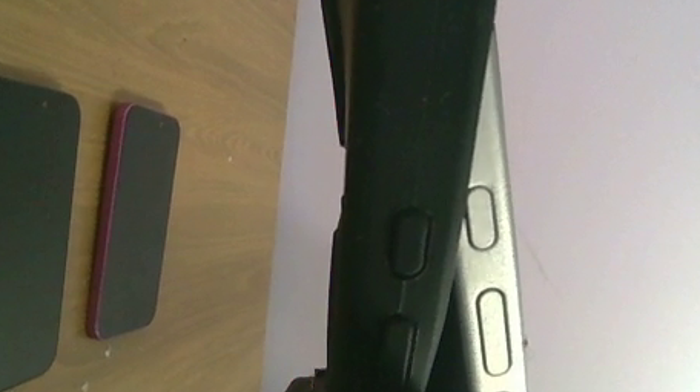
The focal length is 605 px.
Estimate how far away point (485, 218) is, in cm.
7.8
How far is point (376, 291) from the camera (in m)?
0.07
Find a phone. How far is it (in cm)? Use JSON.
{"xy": [137, 223], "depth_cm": 38.5}
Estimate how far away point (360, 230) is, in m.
0.07
